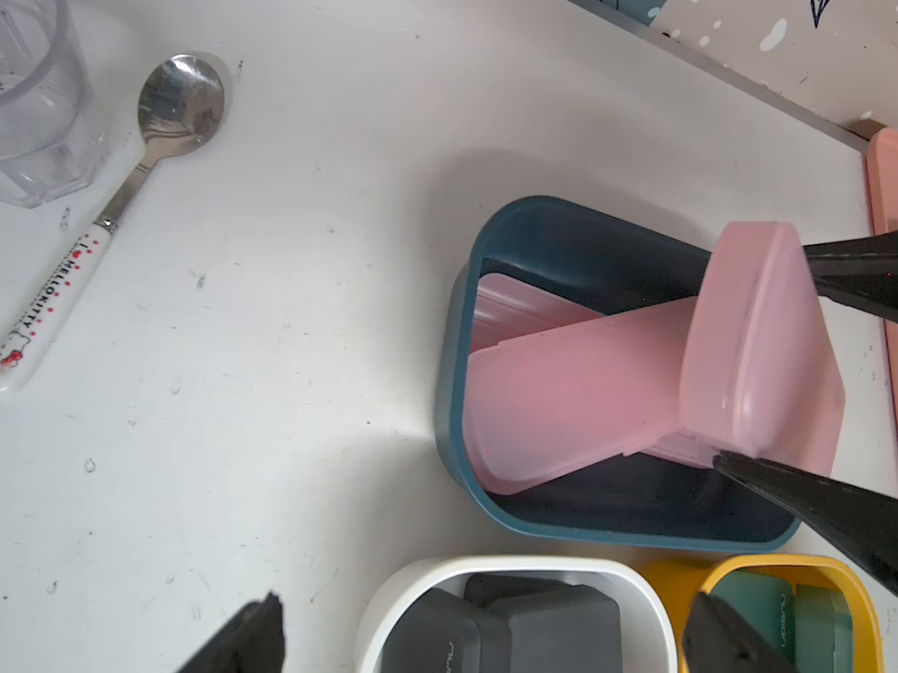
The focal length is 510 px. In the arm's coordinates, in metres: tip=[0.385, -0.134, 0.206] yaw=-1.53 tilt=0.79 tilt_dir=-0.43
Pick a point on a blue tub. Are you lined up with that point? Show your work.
Blue tub: at (585, 246)
Going straight down, the gripper lands at: (334, 513)
Offset right in the picture ≈ 0.134 m
Offset up in the picture ≈ 0.145 m
Picture right, in the arm's axes = (cos(yaw), sin(yaw)) = (cos(-1.53), sin(-1.53)) = (0.041, -0.999)
Picture up, in the arm's axes = (-sin(yaw), cos(yaw)) = (0.999, 0.041)
Move = offset right × picture right + offset up × picture up = 0.134 × (0.041, -0.999) + 0.145 × (0.999, 0.041) = (0.150, -0.128) m
Target = tip + move = (0.385, -0.134) + (0.150, -0.128) = (0.535, -0.262) m
Length of the move = √(0.150² + (-0.128)²) = 0.197 m
Lined up (within 0.02 m)? 0.197 ≥ 0.02, so no
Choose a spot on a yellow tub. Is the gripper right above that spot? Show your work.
Yellow tub: at (779, 563)
Going straight down, the gripper lands at: (334, 513)
Offset right in the picture ≈ 0.246 m
Offset up in the picture ≈ -0.032 m
Picture right, in the arm's axes = (cos(yaw), sin(yaw)) = (cos(-1.53), sin(-1.53)) = (0.041, -0.999)
Picture up, in the arm's axes = (-sin(yaw), cos(yaw)) = (0.999, 0.041)
Move = offset right × picture right + offset up × picture up = 0.246 × (0.041, -0.999) + (-0.032) × (0.999, 0.041) = (-0.022, -0.247) m
Target = tip + move = (0.385, -0.134) + (-0.022, -0.247) = (0.363, -0.381) m
Length of the move = √((-0.022)² + (-0.247)²) = 0.248 m
Lined up (within 0.02 m)? 0.248 ≥ 0.02, so no
